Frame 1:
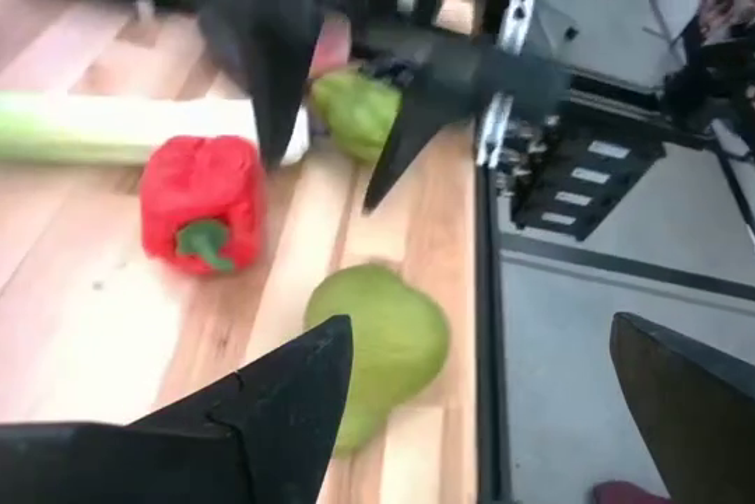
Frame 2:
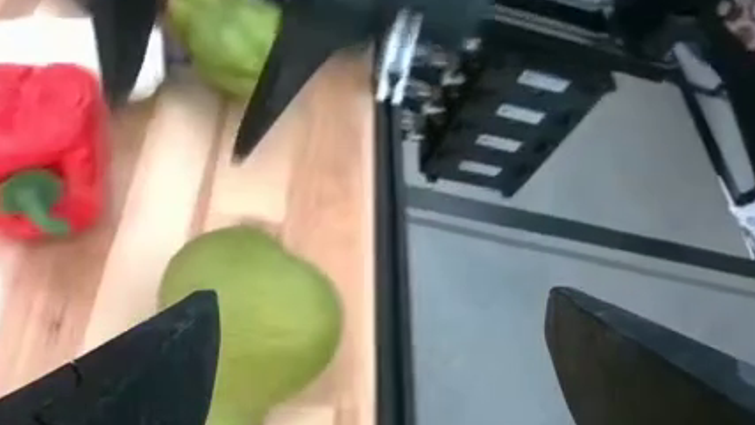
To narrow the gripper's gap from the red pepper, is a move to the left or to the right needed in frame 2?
left
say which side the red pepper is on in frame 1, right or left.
left
